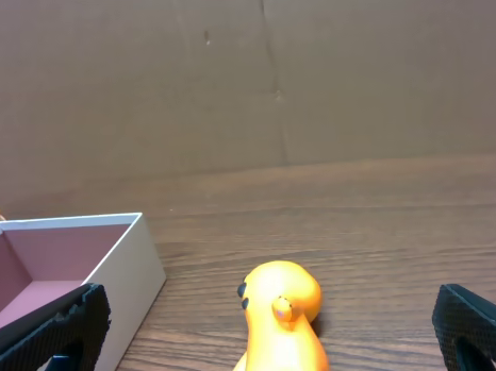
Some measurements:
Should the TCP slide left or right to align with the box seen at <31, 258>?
left

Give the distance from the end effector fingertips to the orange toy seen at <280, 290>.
0.190 metres

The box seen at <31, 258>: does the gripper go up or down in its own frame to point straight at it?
down

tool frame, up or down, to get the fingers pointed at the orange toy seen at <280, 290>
down

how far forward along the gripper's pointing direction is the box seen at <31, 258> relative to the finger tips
0.257 metres

